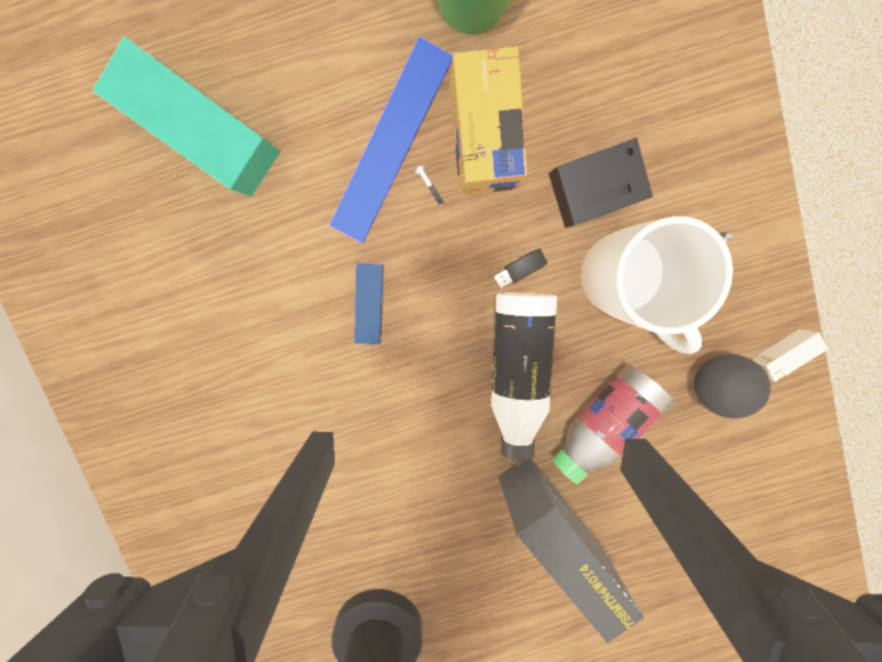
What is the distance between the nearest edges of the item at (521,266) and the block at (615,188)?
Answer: Approximately 3 cm
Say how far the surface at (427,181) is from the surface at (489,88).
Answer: Approximately 9 cm
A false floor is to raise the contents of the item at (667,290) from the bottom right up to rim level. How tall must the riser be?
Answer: Approximately 8 cm
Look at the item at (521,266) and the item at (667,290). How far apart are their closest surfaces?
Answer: Approximately 3 cm
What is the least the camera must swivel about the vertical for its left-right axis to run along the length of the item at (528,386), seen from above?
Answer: Approximately 88 deg
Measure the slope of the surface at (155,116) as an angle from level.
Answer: Approximately 0 deg
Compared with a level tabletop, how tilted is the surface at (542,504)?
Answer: Approximately 90 deg
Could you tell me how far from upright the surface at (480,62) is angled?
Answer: Approximately 90 deg
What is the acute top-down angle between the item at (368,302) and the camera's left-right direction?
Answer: Approximately 87 deg
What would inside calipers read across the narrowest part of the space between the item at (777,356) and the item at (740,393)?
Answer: Approximately 1 cm
